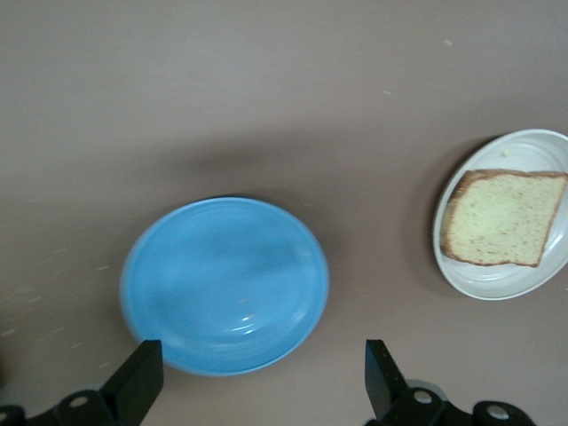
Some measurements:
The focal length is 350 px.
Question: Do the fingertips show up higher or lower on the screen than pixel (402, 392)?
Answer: Higher.

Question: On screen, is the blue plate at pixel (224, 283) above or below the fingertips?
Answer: Above.

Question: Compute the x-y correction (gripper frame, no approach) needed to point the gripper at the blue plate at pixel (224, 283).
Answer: Left: 56 mm and down: 25 mm.

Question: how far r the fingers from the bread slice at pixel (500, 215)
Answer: Approximately 349 mm.

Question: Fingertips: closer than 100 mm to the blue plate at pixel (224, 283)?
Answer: Nope.

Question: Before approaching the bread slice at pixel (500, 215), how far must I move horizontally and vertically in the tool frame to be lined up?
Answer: Right: 255 mm and up: 44 mm.

